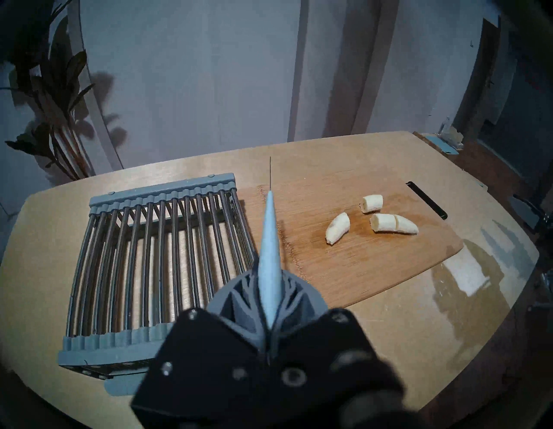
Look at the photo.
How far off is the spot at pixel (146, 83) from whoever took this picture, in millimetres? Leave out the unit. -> 1198
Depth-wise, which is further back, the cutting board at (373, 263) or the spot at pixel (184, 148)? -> spot at pixel (184, 148)
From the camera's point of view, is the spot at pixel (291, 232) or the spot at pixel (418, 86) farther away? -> spot at pixel (418, 86)
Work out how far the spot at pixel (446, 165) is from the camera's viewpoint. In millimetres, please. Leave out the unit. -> 564
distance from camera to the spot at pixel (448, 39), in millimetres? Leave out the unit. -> 1380
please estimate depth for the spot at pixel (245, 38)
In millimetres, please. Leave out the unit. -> 1097
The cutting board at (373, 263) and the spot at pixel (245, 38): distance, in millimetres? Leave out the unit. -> 1379
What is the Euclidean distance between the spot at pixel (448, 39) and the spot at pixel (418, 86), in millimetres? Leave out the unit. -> 587
